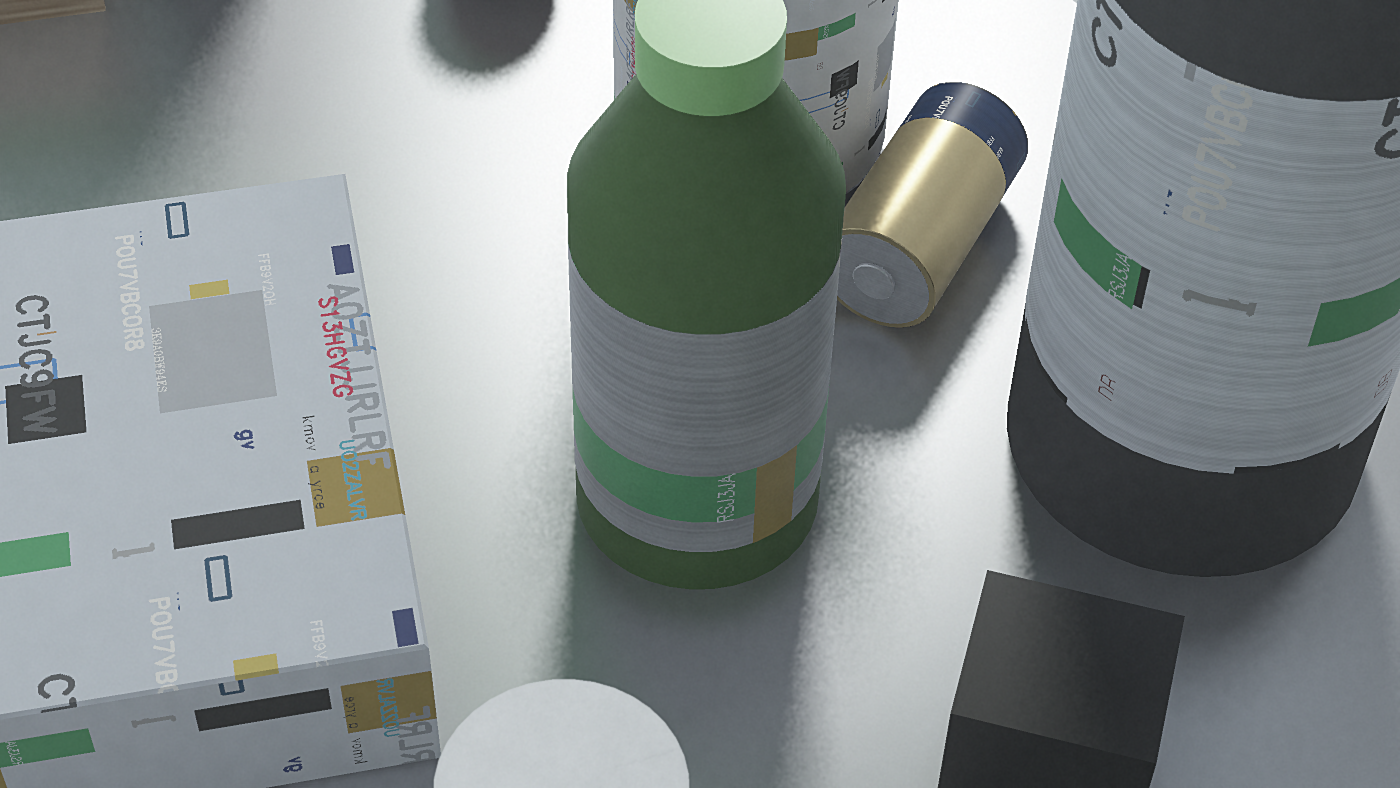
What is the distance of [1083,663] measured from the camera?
535 millimetres

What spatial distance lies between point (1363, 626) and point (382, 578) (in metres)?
0.23

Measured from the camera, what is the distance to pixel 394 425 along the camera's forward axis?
0.63 m

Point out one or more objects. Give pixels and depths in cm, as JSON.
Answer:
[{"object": "battery", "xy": [927, 202], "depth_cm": 63.8}, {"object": "bottle", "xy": [703, 300], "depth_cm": 52.1}]

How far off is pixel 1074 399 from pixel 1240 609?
2.63 inches

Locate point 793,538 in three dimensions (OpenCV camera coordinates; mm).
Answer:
(22, 34, 602)

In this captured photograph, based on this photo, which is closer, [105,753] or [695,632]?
[105,753]

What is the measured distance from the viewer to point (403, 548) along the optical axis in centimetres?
55.0

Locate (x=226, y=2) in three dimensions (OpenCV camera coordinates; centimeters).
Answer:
(-13.6, -11.2, 72.8)

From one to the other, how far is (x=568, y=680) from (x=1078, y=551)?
319mm

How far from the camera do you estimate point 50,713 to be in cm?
52.4

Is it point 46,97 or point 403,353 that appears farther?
point 46,97

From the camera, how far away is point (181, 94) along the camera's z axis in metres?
0.70

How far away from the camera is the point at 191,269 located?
0.60 meters

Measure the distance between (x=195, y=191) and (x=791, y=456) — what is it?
0.657 ft

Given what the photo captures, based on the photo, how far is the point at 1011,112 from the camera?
0.66 metres

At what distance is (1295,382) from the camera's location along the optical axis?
1.805 feet

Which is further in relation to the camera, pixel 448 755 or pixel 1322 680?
pixel 1322 680
